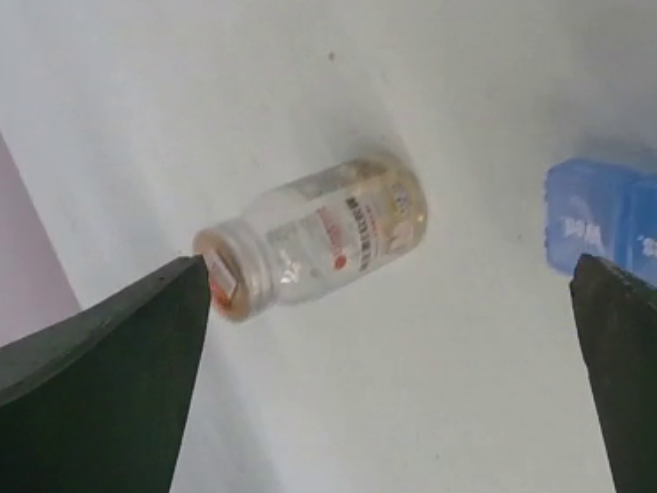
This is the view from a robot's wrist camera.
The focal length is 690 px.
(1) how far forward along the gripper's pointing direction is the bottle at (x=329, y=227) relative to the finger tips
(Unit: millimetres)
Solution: About 85 millimetres
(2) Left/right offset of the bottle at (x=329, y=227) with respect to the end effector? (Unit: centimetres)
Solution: Left: 2.5 centimetres
